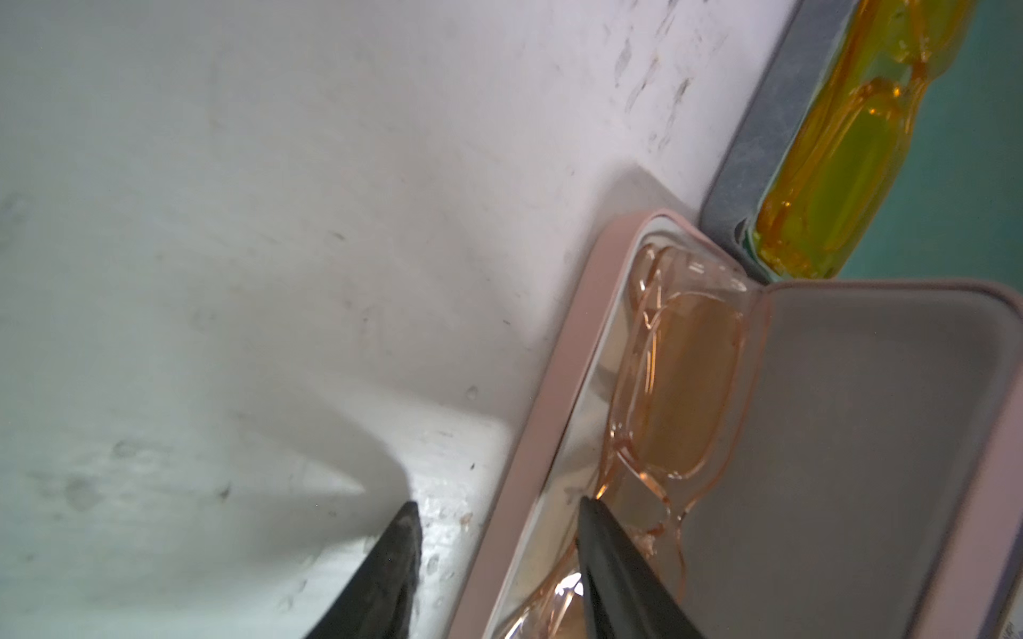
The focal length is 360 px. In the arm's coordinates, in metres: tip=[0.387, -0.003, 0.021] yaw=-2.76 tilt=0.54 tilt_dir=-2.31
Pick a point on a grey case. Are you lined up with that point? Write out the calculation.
Grey case: at (774, 111)
Spot straight below the gripper: (481, 478)
Error right in the picture: about 0.108 m
Error up in the picture: about 0.106 m
Picture right, in the arm's axes = (cos(yaw), sin(yaw)) = (cos(-2.76), sin(-2.76)) = (-0.928, -0.372)
Picture up, in the arm's axes = (-sin(yaw), cos(yaw)) = (0.372, -0.928)
Move = error right * picture right + error up * picture up = 0.108 * (-0.928, -0.372) + 0.106 * (0.372, -0.928) = (-0.061, -0.139) m
Target = tip + move = (0.387, -0.003) + (-0.061, -0.139) = (0.326, -0.142) m
Length of the move = sqrt((-0.061)^2 + (-0.139)^2) = 0.152 m
Lined up (within 0.02 m)? 0.152 >= 0.02, so no
